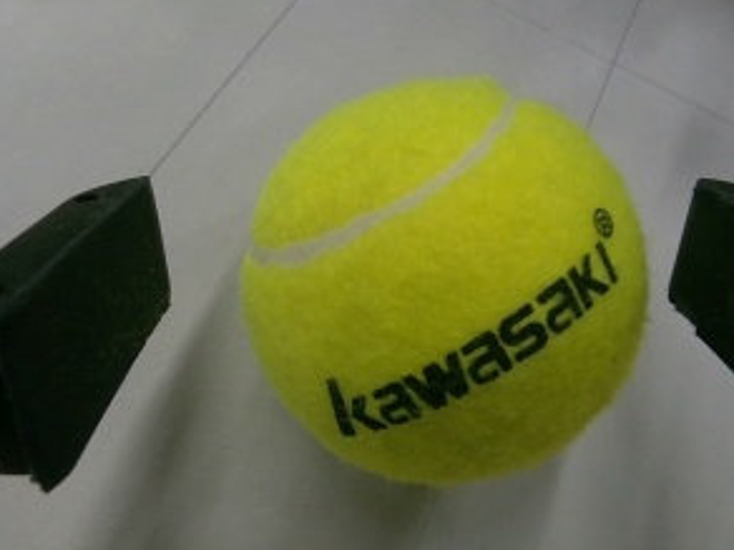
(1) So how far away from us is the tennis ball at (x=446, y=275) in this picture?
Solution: 6.4cm
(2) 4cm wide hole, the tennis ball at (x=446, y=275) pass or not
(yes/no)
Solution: no
